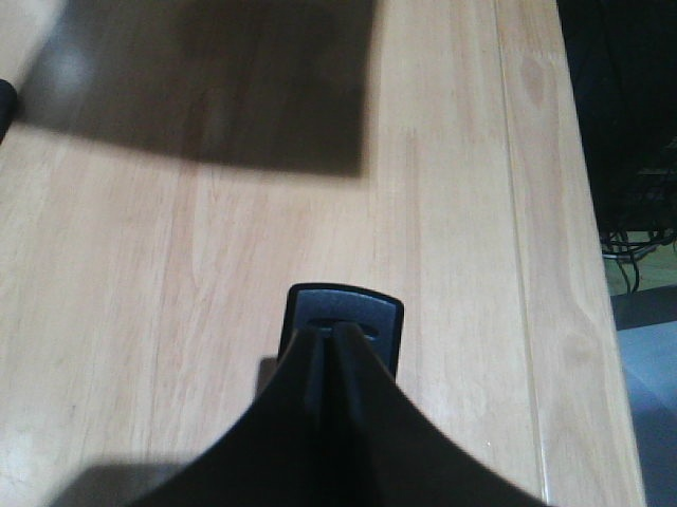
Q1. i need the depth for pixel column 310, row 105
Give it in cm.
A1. 28.1 cm.

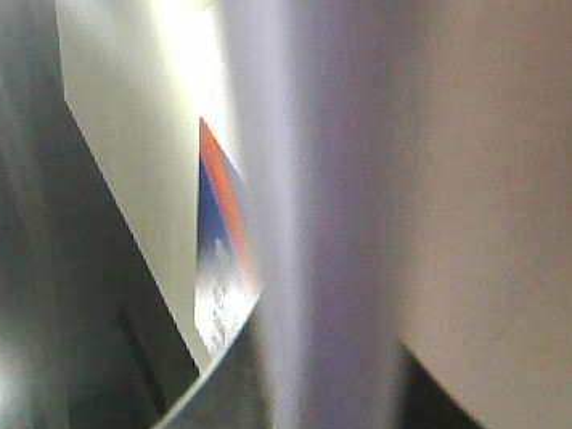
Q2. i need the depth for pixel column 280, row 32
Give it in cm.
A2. 26.3 cm.

